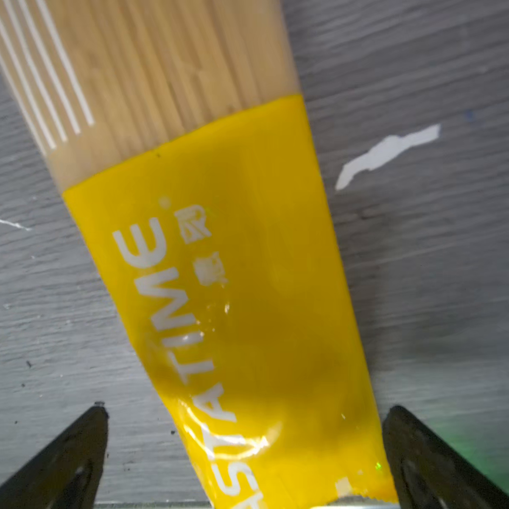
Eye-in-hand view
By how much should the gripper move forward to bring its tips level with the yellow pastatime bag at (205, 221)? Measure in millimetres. Around 9 millimetres
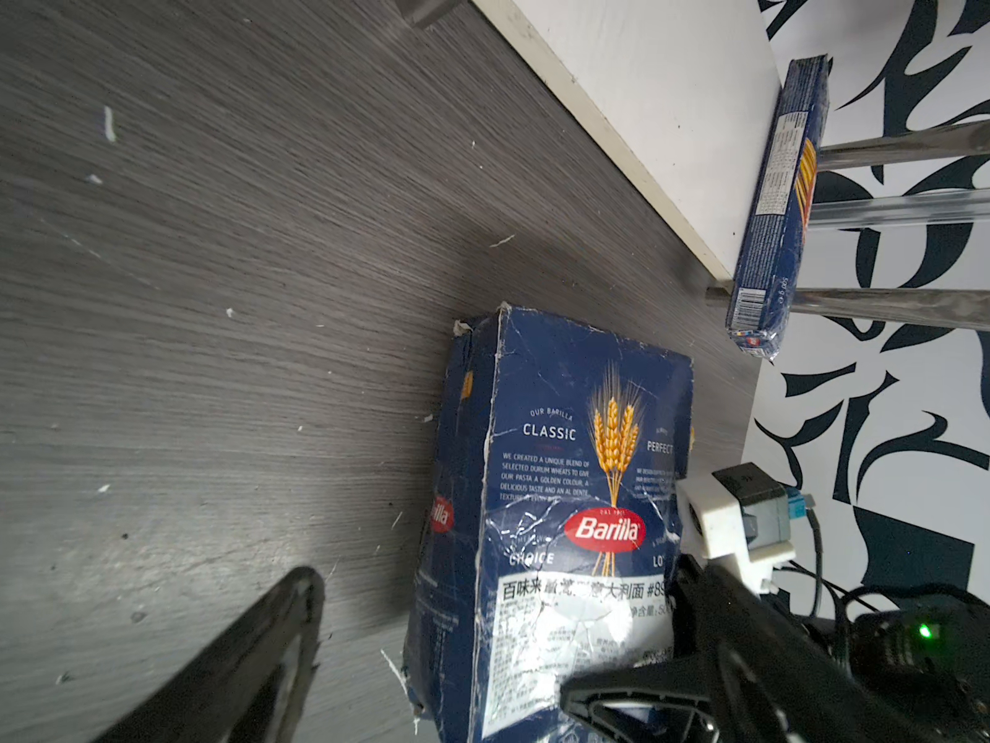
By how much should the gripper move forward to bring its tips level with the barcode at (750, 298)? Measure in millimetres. Around 312 millimetres
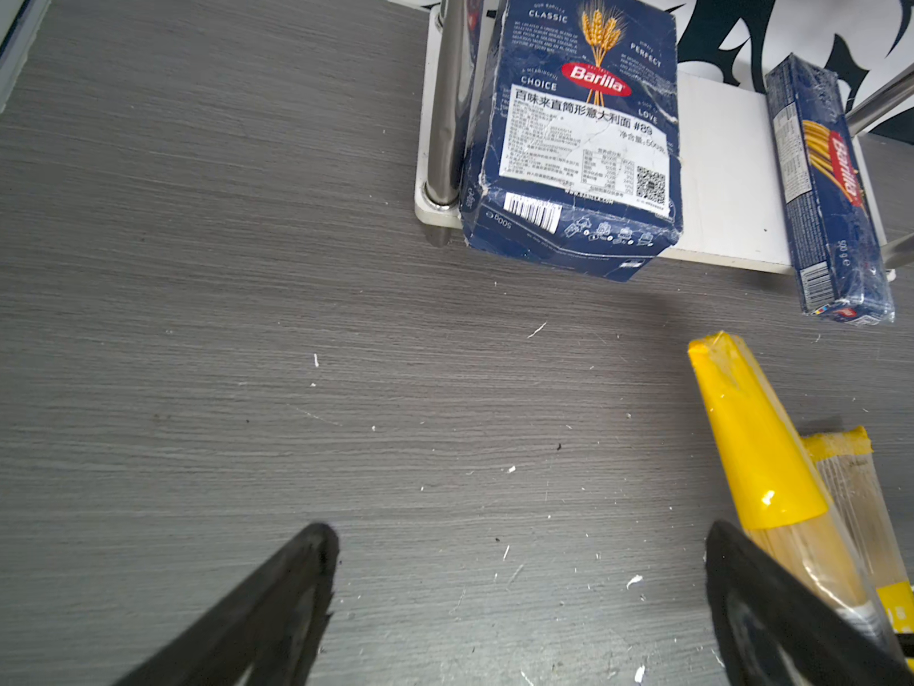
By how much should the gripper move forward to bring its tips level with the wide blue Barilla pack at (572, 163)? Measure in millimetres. Around 202 millimetres
